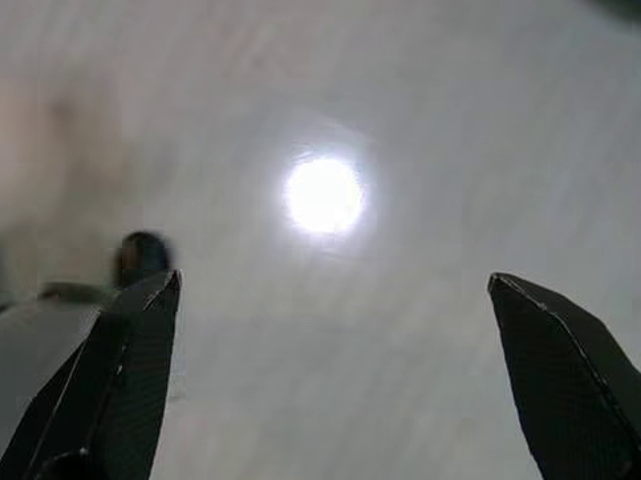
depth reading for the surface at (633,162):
87 centimeters.
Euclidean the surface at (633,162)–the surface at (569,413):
92 centimeters.
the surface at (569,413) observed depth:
8 centimeters.
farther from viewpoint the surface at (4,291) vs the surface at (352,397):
The surface at (352,397).
